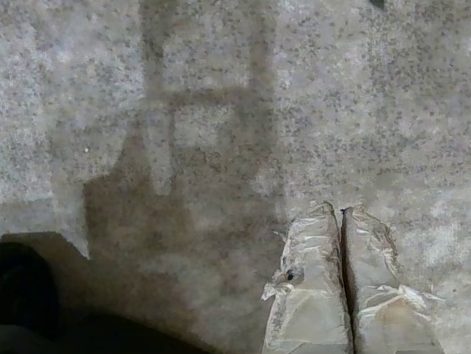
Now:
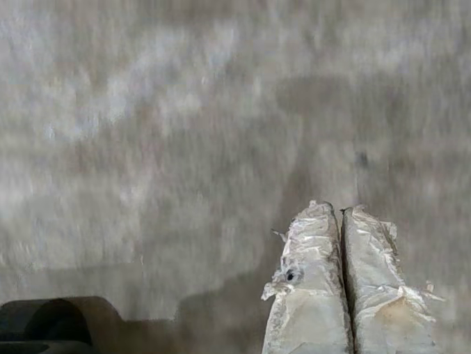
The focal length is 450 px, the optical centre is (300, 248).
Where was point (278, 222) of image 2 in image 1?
[260, 95]
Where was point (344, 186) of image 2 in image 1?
[351, 42]
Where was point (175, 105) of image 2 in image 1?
out of view
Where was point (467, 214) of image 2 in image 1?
out of view
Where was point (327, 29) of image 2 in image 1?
out of view
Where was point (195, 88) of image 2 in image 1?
out of view
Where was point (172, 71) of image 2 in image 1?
out of view
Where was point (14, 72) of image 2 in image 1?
out of view
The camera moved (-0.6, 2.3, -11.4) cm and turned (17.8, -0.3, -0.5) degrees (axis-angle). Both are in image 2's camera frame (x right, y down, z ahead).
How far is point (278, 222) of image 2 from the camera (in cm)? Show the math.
In image 1: (260, 95)
Lens distortion: small
Without the rotation = (260, 95) rotated by (-17.8, 0.3, 0.5) degrees = (265, 240)
Shift in y = 240 - 222 = 18 px
Pixels from centre = 240 - 248 = -8 px
Depth = (focal length · move down - pixels from centre · move ahead) / shift = (450 · 2.3 - (-8) · (-11.4)) / 18 = (1035 - 91.2) / 18 = 943.8 / 18 = 52.4 cm
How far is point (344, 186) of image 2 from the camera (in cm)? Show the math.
In image 1: (351, 42)
Lens distortion: small
Without the rotation = (351, 42) rotated by (-17.8, 0.3, 0.5) degrees = (350, 195)
Shift in y = 195 - 186 = 9 px, too small to triangulate
Depth ≈ 51.1 cm
